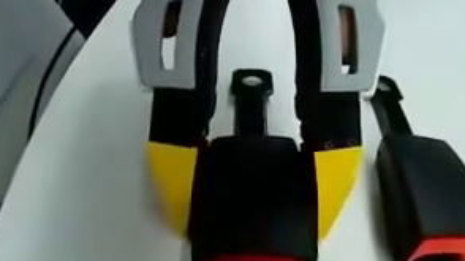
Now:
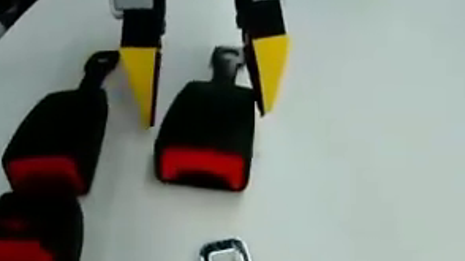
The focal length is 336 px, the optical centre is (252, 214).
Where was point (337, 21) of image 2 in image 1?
[452, 44]
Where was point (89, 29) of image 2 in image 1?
hidden
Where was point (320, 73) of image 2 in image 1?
out of view
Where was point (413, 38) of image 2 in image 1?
out of view
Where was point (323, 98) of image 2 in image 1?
out of view
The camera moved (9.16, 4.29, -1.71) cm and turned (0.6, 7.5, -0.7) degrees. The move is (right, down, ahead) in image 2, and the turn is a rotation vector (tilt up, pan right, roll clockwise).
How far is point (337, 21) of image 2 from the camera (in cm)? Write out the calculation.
In image 1: (452, 44)
Lens distortion: too large to triangulate
Estimated depth: about 35.7 cm
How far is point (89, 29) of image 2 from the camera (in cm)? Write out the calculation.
In image 1: hidden, so can't triangulate
Estimated depth: about 27.9 cm
